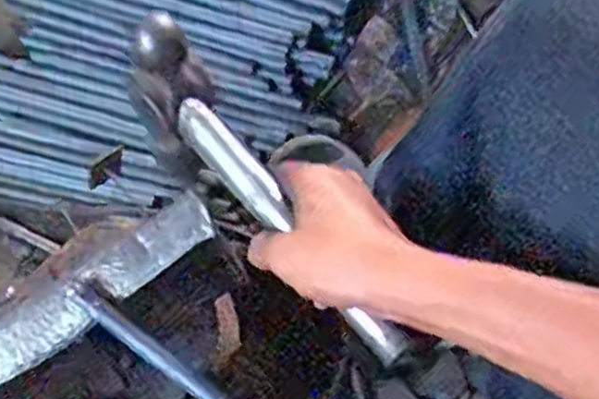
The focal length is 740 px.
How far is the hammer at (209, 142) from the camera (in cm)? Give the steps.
Edge pixels: (136, 28), (387, 366)
Actual size across the view ≈ 26.4 cm
Size in pixels = √((387 − 136)² + (366 − 28)²) = 421 px
Depth = focal length × actual size / size in pixels = 740 × 26.4 / 421 = 46.4 cm
